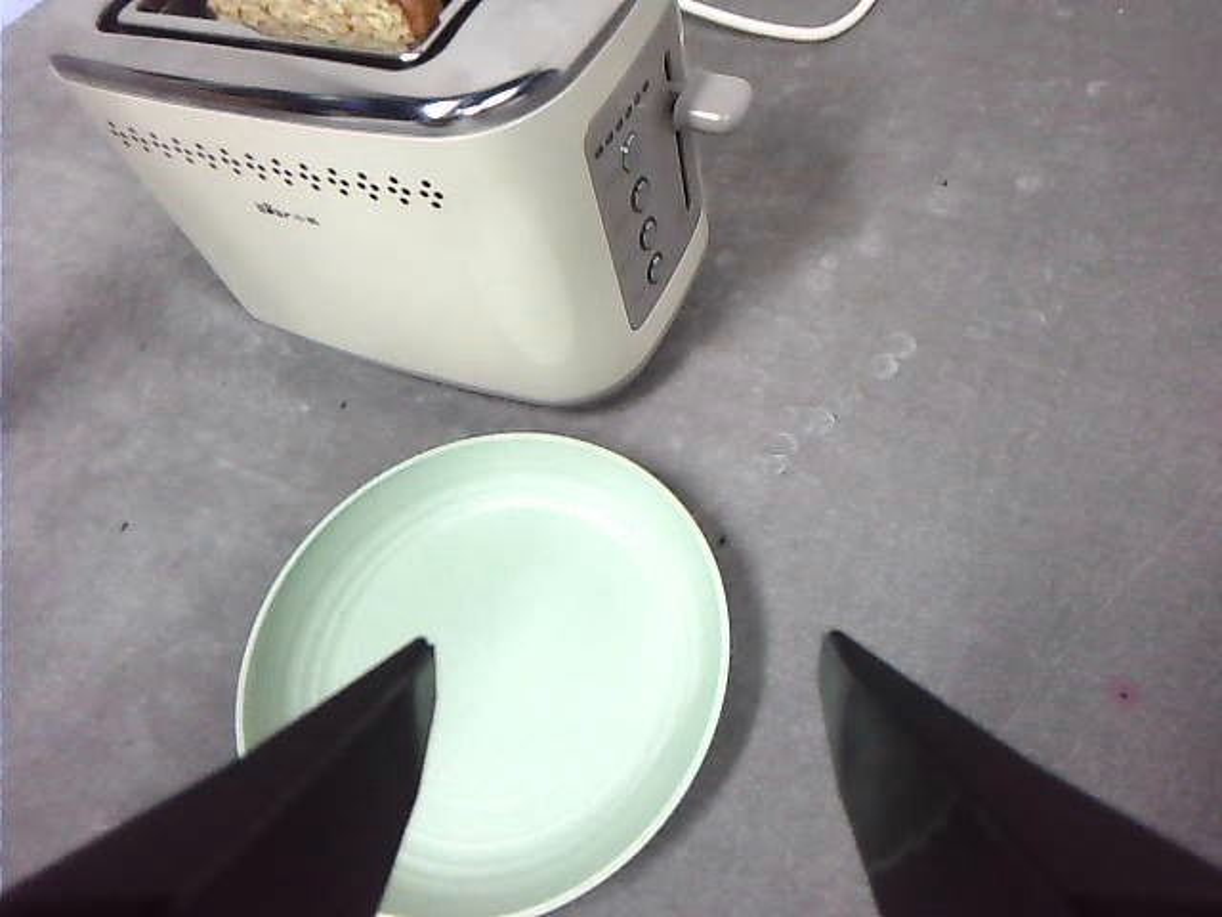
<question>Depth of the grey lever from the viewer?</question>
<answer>34.5 cm</answer>
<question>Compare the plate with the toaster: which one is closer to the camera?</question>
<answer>the toaster</answer>
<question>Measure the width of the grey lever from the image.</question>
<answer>2.8 cm</answer>
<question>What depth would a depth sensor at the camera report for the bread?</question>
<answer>31.9 cm</answer>
